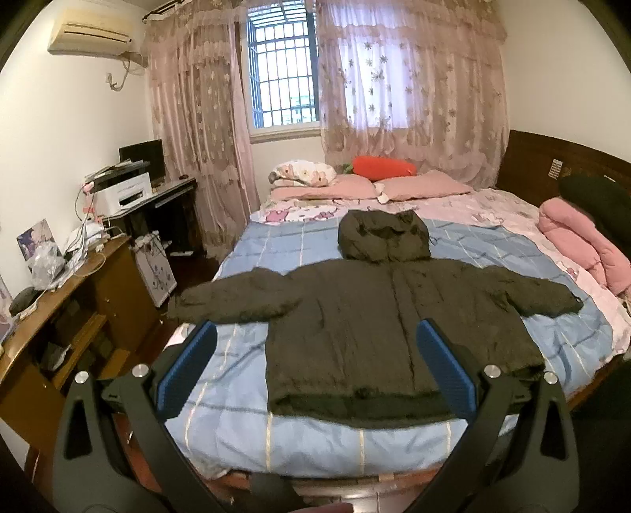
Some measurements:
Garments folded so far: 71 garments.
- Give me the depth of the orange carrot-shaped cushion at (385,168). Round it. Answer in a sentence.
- I'd say 162 cm.
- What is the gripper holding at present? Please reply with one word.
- Nothing
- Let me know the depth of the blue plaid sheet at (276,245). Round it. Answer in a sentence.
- The depth is 97 cm.
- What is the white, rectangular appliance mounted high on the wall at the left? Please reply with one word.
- Conditioner
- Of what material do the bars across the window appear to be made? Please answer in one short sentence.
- The bars appear to be made of metal.
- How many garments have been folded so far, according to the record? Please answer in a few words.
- 71 garments
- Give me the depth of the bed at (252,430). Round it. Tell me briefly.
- Maybe 32 cm.
